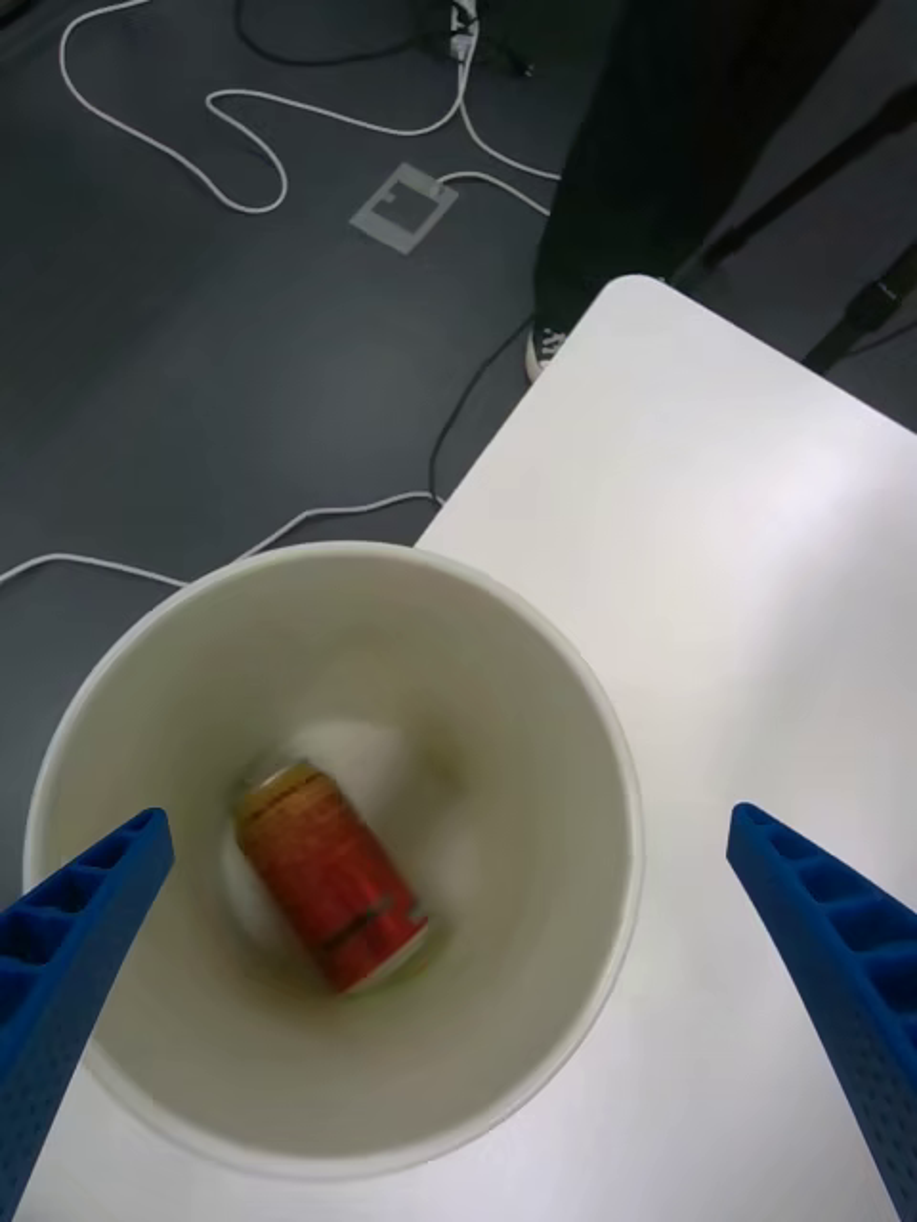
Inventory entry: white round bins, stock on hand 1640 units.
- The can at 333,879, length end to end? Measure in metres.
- 0.107 meters
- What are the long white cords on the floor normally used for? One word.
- Power
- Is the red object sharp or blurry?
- Somewhat blurry
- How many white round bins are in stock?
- There are 1640 units in stock.
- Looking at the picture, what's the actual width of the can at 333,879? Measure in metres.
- 0.056 meters
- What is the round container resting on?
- It is resting on a white table with rounded corners.
